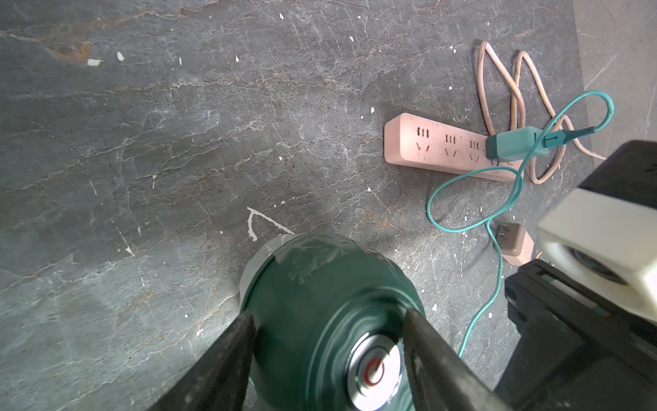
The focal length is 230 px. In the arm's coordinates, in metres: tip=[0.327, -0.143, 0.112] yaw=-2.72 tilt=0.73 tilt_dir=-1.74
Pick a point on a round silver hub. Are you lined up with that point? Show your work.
Round silver hub: pixel (373, 370)
Where the gripper would land if it went straight down: (327, 326)
Offset right in the picture ≈ 0.012 m
Offset up in the picture ≈ -0.012 m
Picture right, in the arm's axes = (cos(yaw), sin(yaw)) = (cos(-2.72), sin(-2.72)) = (-0.912, -0.409)
Picture up, in the arm's axes = (-sin(yaw), cos(yaw)) = (0.409, -0.912)
Move = offset right · picture right + offset up · picture up = 0.012 · (-0.912, -0.409) + (-0.012) · (0.409, -0.912) = (-0.016, 0.006) m
New position = tip + move = (0.327, -0.143) + (-0.016, 0.006) = (0.311, -0.137) m
Length of the move = √((-0.016)² + 0.006²) = 0.017 m
Lined up (within 0.02 m)? 0.017 < 0.02, so yes
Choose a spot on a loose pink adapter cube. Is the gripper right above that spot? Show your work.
Loose pink adapter cube: pixel (515, 244)
Where the gripper would land if it went straight down: (327, 326)
Offset right in the picture ≈ 0.320 m
Offset up in the picture ≈ 0.014 m
Picture right, in the arm's axes = (cos(yaw), sin(yaw)) = (cos(-2.72), sin(-2.72)) = (-0.912, -0.409)
Picture up, in the arm's axes = (-sin(yaw), cos(yaw)) = (0.409, -0.912)
Move = offset right · picture right + offset up · picture up = 0.320 · (-0.912, -0.409) + 0.014 · (0.409, -0.912) = (-0.286, -0.144) m
New position = tip + move = (0.327, -0.143) + (-0.286, -0.144) = (0.041, -0.287) m
Length of the move = √((-0.286)² + (-0.144)²) = 0.320 m
Lined up (within 0.02 m)? 0.320 ≥ 0.02, so no
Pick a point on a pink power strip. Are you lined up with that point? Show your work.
Pink power strip: pixel (437, 146)
Where the gripper would land if it went straight down: (327, 326)
Offset right in the picture ≈ 0.162 m
Offset up in the picture ≈ 0.115 m
Picture right, in the arm's axes = (cos(yaw), sin(yaw)) = (cos(-2.72), sin(-2.72)) = (-0.912, -0.409)
Picture up, in the arm's axes = (-sin(yaw), cos(yaw)) = (0.409, -0.912)
Move = offset right · picture right + offset up · picture up = 0.162 · (-0.912, -0.409) + 0.115 · (0.409, -0.912) = (-0.101, -0.171) m
New position = tip + move = (0.327, -0.143) + (-0.101, -0.171) = (0.226, -0.314) m
Length of the move = √((-0.101)² + (-0.171)²) = 0.199 m
Lined up (within 0.02 m)? 0.199 ≥ 0.02, so no
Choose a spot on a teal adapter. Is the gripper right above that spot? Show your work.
Teal adapter: pixel (515, 142)
Where the gripper would land if it went straight down: (327, 326)
Offset right in the picture ≈ 0.246 m
Offset up in the picture ≈ 0.122 m
Picture right, in the arm's axes = (cos(yaw), sin(yaw)) = (cos(-2.72), sin(-2.72)) = (-0.912, -0.409)
Picture up, in the arm's axes = (-sin(yaw), cos(yaw)) = (0.409, -0.912)
Move = offset right · picture right + offset up · picture up = 0.246 · (-0.912, -0.409) + 0.122 · (0.409, -0.912) = (-0.174, -0.212) m
New position = tip + move = (0.327, -0.143) + (-0.174, -0.212) = (0.153, -0.355) m
Length of the move = √((-0.174)² + (-0.212)²) = 0.274 m
Lined up (within 0.02 m)? 0.274 ≥ 0.02, so no
